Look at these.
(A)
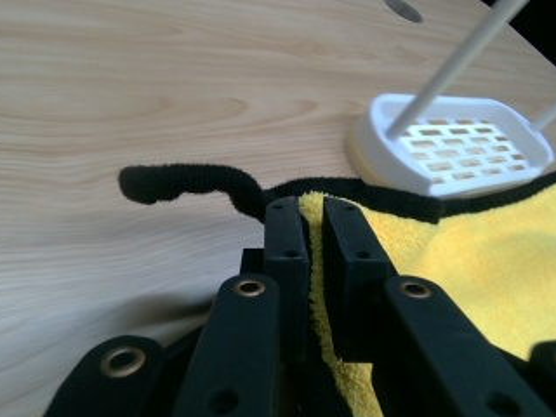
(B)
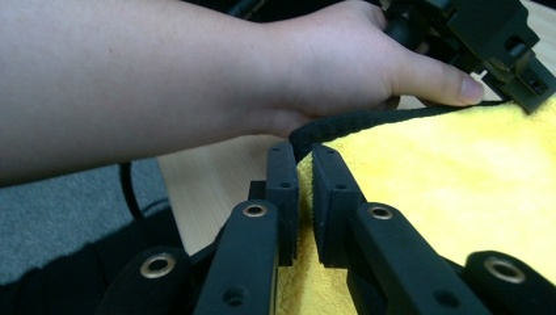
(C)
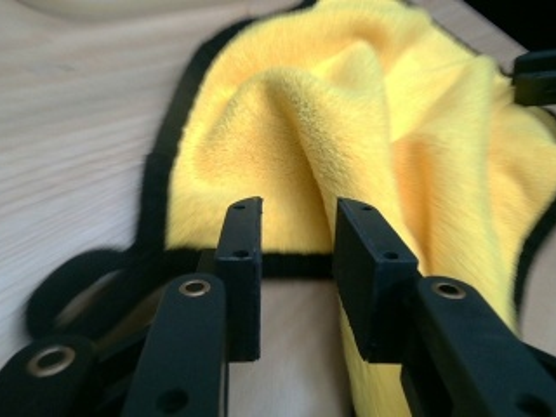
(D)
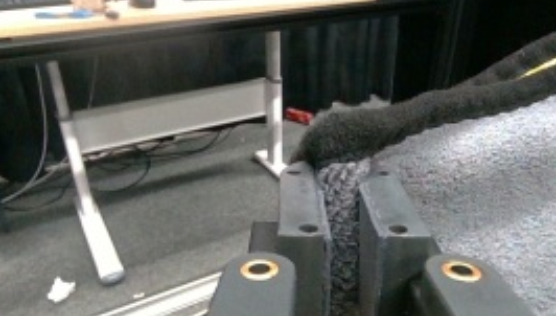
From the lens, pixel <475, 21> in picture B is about 138mm away.
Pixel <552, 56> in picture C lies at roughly 290mm from the camera.
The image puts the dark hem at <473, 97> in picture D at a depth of 143mm.
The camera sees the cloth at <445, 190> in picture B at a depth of 174mm.
